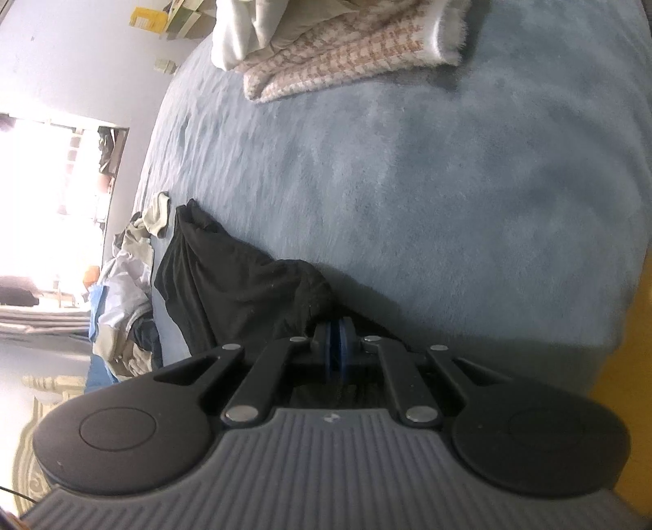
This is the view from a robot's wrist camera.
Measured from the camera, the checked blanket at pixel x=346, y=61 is 184 millimeters away.
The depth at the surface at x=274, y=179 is 280 millimeters.
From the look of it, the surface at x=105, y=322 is 633 millimeters from the camera.
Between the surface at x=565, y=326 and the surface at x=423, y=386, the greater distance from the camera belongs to the surface at x=565, y=326.
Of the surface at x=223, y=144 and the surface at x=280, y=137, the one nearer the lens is the surface at x=280, y=137.
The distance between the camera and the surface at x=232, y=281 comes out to 303 millimeters.
